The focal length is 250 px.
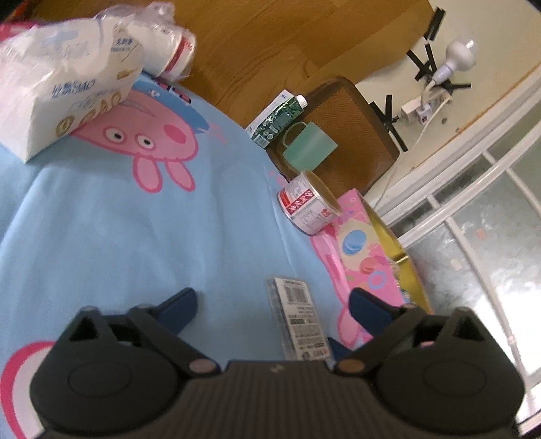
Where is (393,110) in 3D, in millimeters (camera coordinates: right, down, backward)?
(300, -310, -543)

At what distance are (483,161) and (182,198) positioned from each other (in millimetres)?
883

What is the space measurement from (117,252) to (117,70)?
5.62 inches

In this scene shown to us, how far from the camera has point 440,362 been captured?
52mm

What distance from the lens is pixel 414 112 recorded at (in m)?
0.514

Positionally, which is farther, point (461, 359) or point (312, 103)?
point (312, 103)

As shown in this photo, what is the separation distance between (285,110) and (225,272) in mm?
358

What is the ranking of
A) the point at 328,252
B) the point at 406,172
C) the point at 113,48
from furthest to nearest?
1. the point at 406,172
2. the point at 328,252
3. the point at 113,48

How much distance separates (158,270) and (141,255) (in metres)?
0.014

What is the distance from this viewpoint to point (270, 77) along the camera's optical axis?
43.0 centimetres

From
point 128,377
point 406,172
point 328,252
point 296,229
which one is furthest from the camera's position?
point 406,172

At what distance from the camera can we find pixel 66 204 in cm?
10.6

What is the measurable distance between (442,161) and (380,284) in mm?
613

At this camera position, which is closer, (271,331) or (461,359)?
(461,359)

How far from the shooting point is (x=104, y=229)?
12.1 centimetres

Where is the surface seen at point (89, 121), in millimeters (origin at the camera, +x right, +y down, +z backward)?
(-151, -89, -147)

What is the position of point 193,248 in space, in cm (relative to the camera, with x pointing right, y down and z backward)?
(-5.9, 1.2, -17.1)

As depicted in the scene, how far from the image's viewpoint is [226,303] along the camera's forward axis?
165 mm

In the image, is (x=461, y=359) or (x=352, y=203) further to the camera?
(x=352, y=203)

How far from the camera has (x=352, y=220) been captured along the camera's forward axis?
426mm

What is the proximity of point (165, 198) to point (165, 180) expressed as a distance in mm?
20

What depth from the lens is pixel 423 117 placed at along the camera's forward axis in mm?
494

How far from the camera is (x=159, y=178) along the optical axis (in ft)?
0.600
